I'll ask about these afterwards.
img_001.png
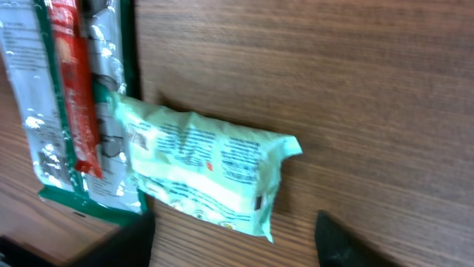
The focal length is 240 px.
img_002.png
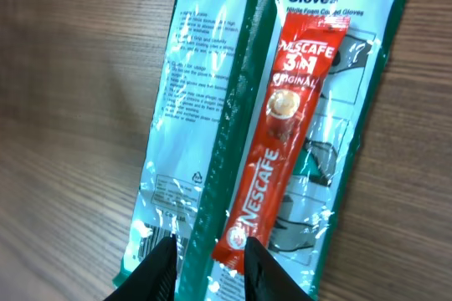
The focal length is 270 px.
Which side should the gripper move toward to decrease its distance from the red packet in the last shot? right
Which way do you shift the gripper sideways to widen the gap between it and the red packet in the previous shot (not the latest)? right
